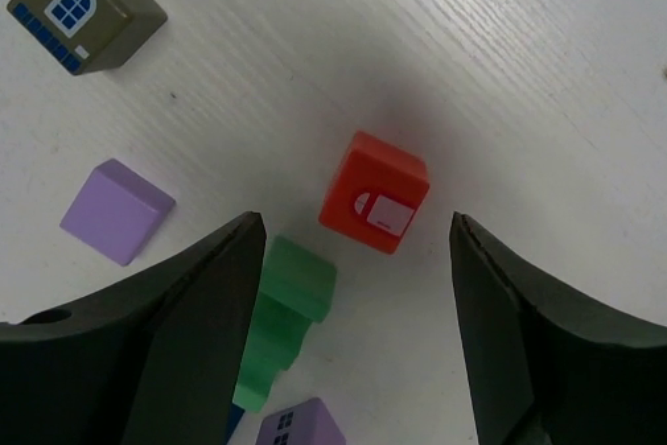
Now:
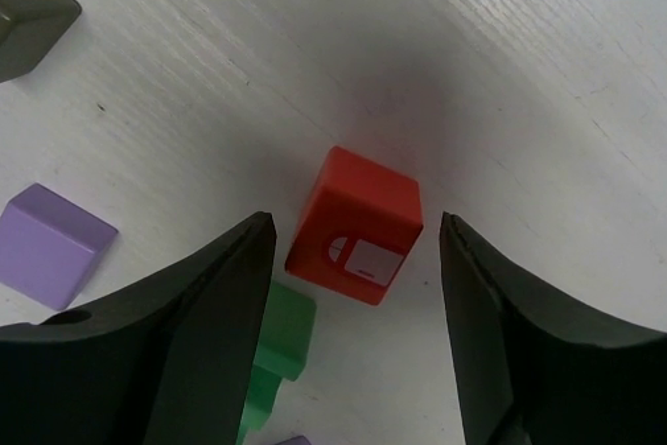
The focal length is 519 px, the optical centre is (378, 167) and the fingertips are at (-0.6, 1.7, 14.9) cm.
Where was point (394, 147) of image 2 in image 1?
[406, 132]
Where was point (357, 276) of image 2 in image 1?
[376, 227]
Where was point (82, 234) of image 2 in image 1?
[150, 199]
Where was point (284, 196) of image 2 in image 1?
[315, 171]
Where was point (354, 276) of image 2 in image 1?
[374, 227]
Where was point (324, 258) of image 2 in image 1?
[350, 211]
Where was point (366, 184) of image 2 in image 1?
[385, 154]
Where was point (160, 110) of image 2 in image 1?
[220, 99]
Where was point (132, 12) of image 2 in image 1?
[206, 21]
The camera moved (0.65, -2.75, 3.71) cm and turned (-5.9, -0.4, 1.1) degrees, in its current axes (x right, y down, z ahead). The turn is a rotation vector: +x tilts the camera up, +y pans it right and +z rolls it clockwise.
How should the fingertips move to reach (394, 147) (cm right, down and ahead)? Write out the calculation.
Match in image 1: (406, 132)
Lens distortion: small
With the camera's turn undone = (406, 132) rotated by (5.9, 0.4, -1.1) degrees = (409, 77)
Disparity in y = 77 - 147 = -70 px
Pixels from centre = 77 - 167 = -90 px
Depth = (focal length × move down - pixels from centre × move ahead) / disparity = (519 × (-2.75) - (-90) × 3.71) / (-70) = (-1427.25 - (-333.9)) / (-70) = -1093.35 / (-70) = 15.6 cm
Right of the camera = (x - centre x) × depth / focal length = (394 - 378) × 15.6 / 519 = 0.5 cm
Down from the camera = (y - centre y) × depth / focal length = (147 - 167) × 15.6 / 519 = -0.6 cm
Offset = (right, down, depth) - fingertips = (0.5, -0.6, 15.6) - (-0.6, 1.7, 14.9) = (1.1, -2.3, 0.7) cm
Between the fingers? no
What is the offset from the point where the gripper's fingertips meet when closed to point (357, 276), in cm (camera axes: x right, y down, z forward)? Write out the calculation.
Match in image 1: (376, 227)
Lens distortion: small
With the camera's turn undone = (376, 227) rotated by (5.9, 0.4, -1.1) degrees = (380, 173)
Disparity in y = 173 - 276 = -103 px
Pixels from centre = 173 - 167 = 6 px
Depth = (focal length × move down - pixels from centre × move ahead) / disparity = (519 × (-2.75) - 6 × 3.71) / (-103) = (-1427.25 - 22.26) / (-103) = -1449.51 / (-103) = 14.1 cm
Right of the camera = (x - centre x) × depth / focal length = (357 - 378) × 14.1 / 519 = -0.6 cm
Down from the camera = (y - centre y) × depth / focal length = (276 - 167) × 14.1 / 519 = 3.0 cm
Offset = (right, down, depth) - fingertips = (-0.6, 3.0, 14.1) - (-0.6, 1.7, 14.9) = (0.0, 1.3, -0.8) cm
Between the fingers? yes
